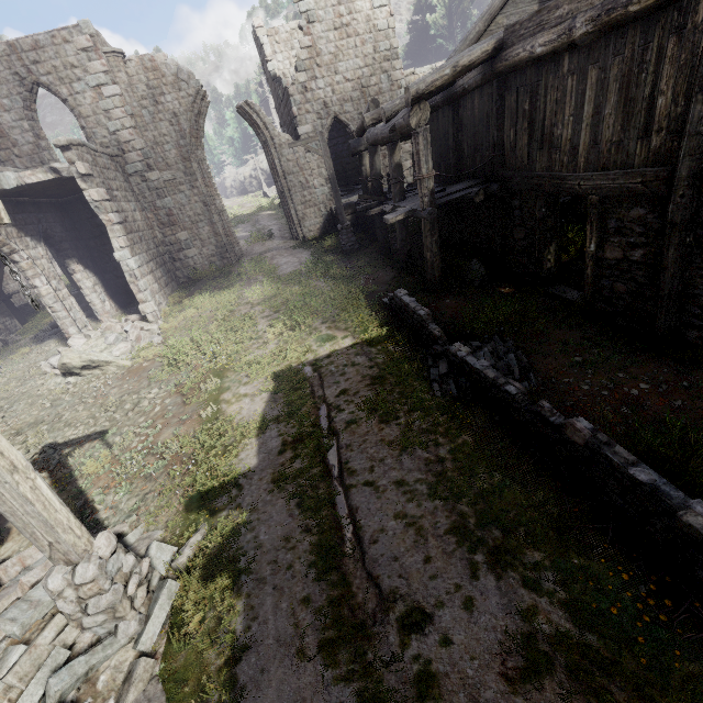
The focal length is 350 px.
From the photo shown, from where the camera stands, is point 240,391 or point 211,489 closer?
point 211,489

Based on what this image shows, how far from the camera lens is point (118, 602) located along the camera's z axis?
13.1ft

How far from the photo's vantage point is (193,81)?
16.0m

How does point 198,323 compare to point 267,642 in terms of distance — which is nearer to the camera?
point 267,642

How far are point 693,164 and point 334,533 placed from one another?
23.4 feet

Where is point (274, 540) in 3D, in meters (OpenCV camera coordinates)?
(-1.05, 2.56, 4.75)

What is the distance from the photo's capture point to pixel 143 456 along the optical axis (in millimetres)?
7176

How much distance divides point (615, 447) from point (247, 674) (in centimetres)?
453

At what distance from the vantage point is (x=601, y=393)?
570cm

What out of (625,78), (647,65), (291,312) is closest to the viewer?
(647,65)

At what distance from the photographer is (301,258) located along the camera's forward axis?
53.6ft

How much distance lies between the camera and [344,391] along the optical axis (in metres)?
7.23

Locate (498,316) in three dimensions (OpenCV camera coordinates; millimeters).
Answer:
(3205, -756, 7684)

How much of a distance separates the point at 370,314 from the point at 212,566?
6.92 m

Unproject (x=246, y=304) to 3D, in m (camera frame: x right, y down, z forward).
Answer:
(-3.88, -1.73, 13.00)

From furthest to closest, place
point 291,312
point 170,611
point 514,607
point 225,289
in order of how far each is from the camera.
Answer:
point 225,289, point 291,312, point 170,611, point 514,607

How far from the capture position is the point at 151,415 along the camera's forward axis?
8.48 meters

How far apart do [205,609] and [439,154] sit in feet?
44.7

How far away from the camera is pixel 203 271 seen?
18531mm

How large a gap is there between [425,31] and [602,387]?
57773 mm

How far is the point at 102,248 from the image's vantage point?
56.4 ft

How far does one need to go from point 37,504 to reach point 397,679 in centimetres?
392
